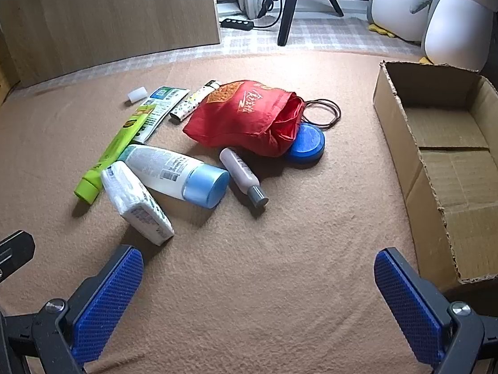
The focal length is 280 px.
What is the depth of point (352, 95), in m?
0.350
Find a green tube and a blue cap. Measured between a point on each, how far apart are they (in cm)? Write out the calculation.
Green tube: pixel (88, 190), depth: about 27.2 cm
Blue cap: pixel (207, 183), depth: about 25.3 cm
Offset in the image plane: about 14.7 cm
Depth offset = 27.2 - 25.3 = 1.9 cm
Total distance = sqrt(offset in the image plane^2 + depth offset^2) = sqrt(14.7^2 + 1.9^2) = 14.8 cm
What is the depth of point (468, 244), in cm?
21.1
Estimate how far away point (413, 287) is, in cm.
7.6
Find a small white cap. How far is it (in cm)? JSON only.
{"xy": [138, 95], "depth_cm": 38.2}
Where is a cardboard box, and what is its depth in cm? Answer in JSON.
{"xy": [483, 216], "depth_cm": 22.3}
